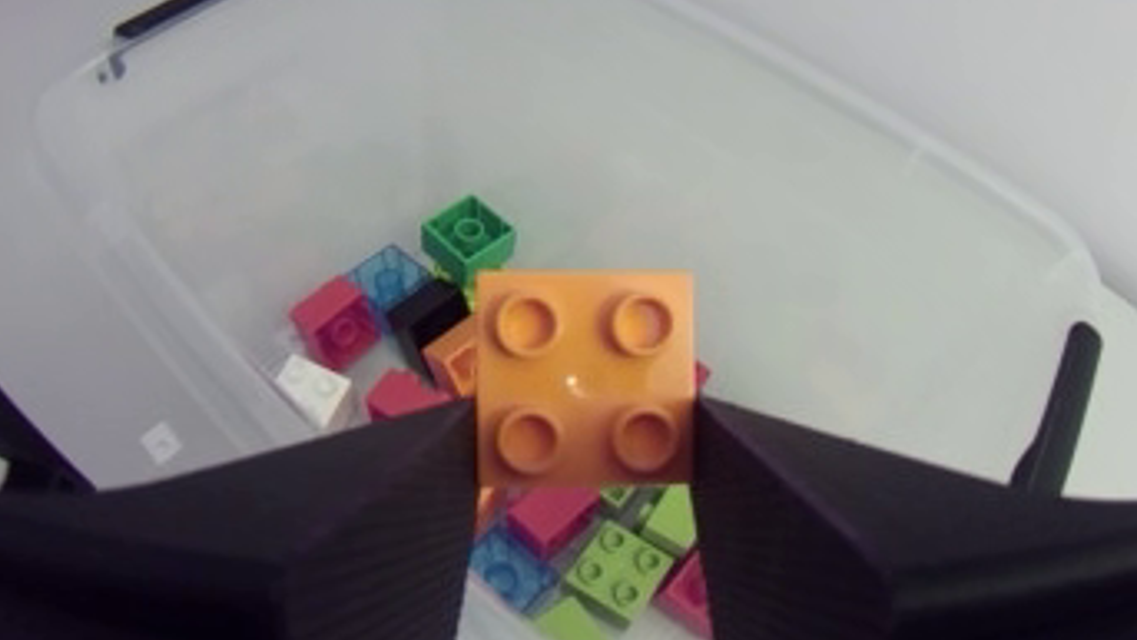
Depth reading at the orange brick (mm)?
103 mm

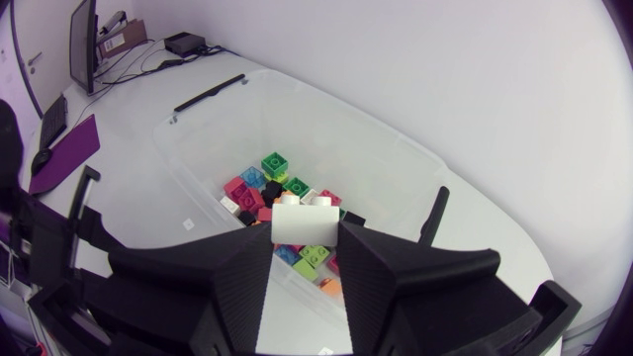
Depth reading at the container (mm)?
250 mm

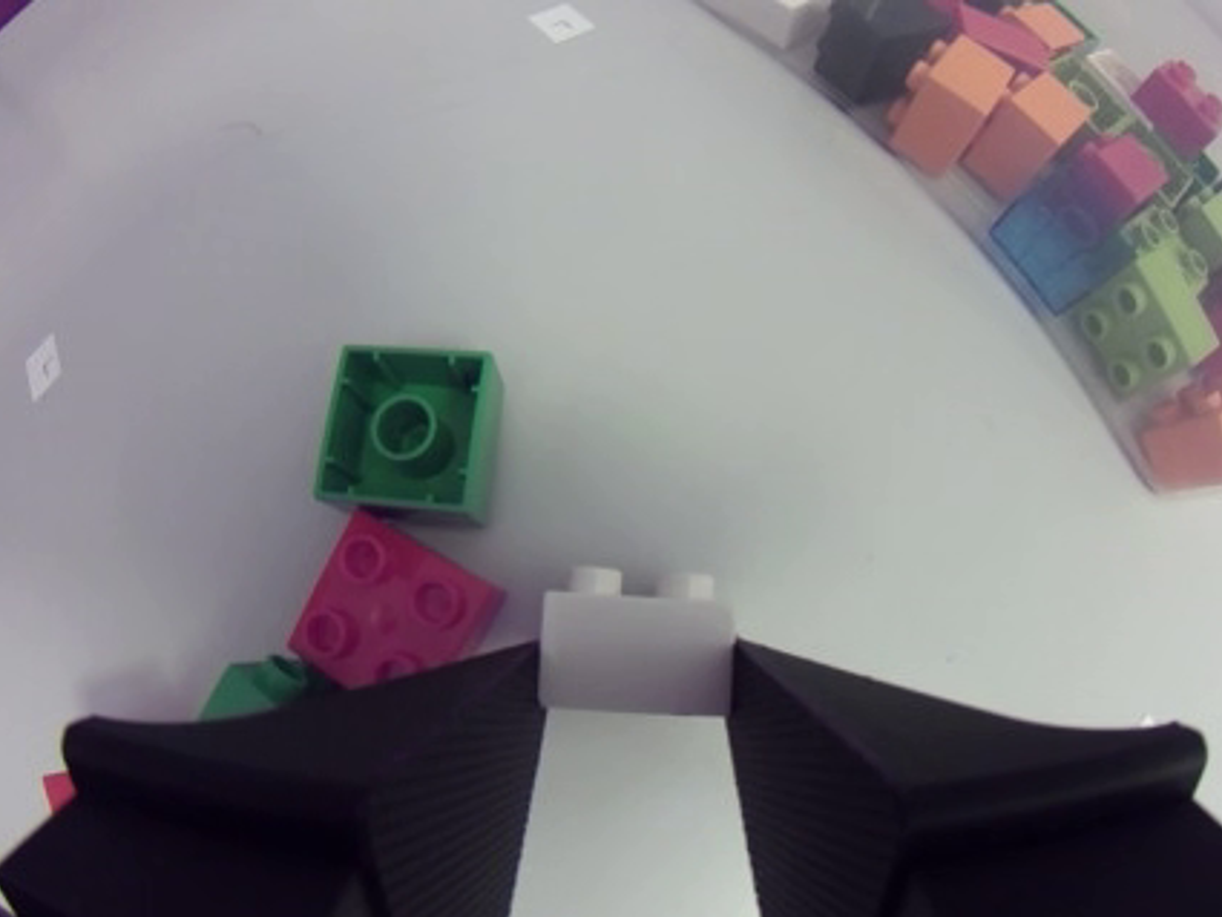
Depth reading at the white brick (mm)?
100 mm

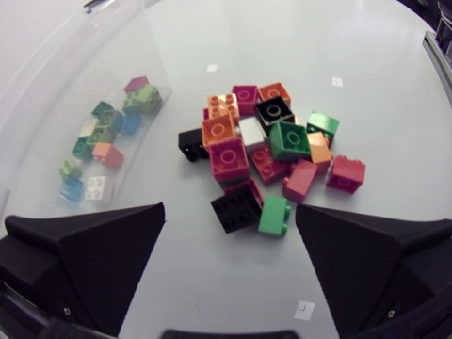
Depth reading at the black brick at (236, 210) (mm)?
168 mm

